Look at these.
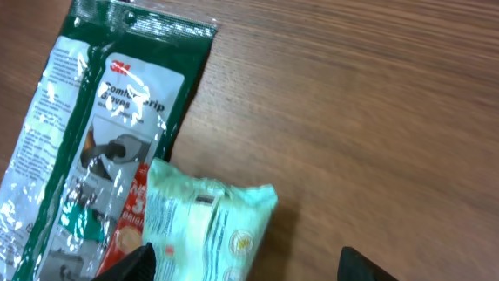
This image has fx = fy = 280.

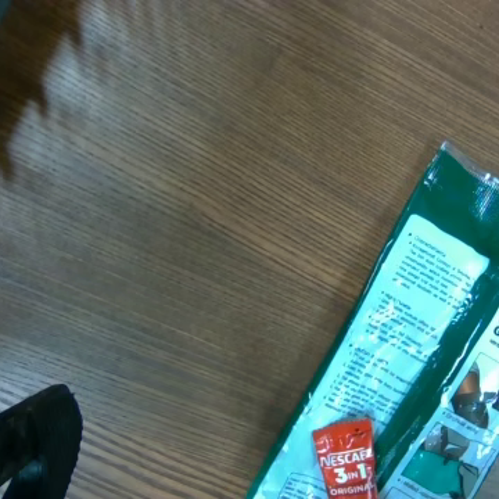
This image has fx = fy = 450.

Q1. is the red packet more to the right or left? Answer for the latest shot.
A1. Right

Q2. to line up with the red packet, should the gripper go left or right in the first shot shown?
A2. Left

